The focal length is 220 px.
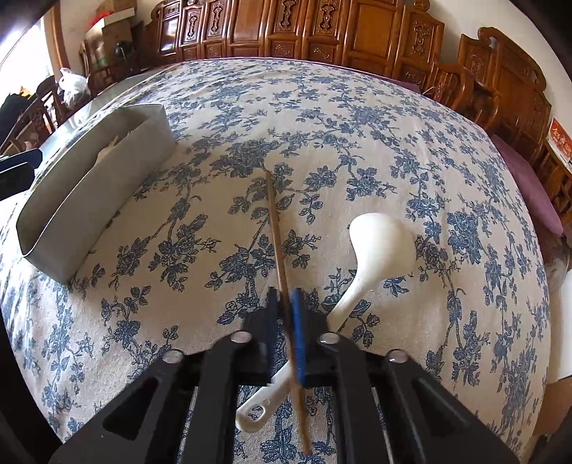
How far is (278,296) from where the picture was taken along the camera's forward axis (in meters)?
0.12

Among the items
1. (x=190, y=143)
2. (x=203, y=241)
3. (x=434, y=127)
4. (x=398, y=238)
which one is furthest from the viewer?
(x=434, y=127)

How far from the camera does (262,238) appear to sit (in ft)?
0.50

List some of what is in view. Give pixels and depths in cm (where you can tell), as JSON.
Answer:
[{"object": "brown chopstick", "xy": [275, 228], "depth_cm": 15.6}, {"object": "tray", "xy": [89, 186]}, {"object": "white spoon", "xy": [379, 242], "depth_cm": 12.5}]

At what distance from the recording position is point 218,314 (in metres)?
0.12

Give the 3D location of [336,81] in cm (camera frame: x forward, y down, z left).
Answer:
(35.0, -32.1, -10.4)

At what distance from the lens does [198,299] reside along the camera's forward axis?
12.9cm

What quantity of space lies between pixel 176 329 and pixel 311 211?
0.13 m

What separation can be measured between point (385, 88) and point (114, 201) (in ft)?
1.74

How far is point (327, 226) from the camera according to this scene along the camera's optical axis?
16.0cm

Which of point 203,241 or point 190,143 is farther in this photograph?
point 190,143

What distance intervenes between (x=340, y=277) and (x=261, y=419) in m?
0.10

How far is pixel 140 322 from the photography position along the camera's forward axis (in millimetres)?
117

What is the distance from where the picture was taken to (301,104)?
27.2 centimetres

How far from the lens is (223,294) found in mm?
131

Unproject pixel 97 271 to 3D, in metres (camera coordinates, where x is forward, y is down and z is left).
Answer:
(0.134, 0.025, 0.157)

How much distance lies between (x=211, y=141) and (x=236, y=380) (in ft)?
0.76

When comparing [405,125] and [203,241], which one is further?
[405,125]
